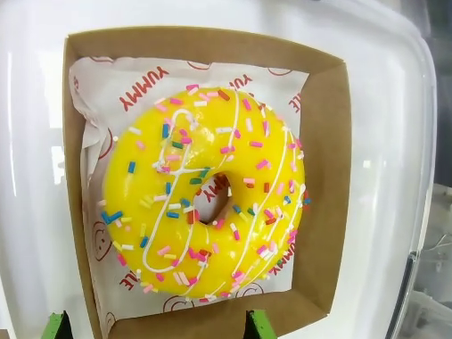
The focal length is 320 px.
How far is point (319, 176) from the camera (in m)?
0.16
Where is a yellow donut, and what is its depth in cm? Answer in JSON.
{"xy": [201, 134], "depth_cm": 11.3}
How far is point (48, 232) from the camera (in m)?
0.14
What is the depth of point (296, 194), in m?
0.13
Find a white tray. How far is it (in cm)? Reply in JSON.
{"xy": [1, 45], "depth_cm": 10.7}
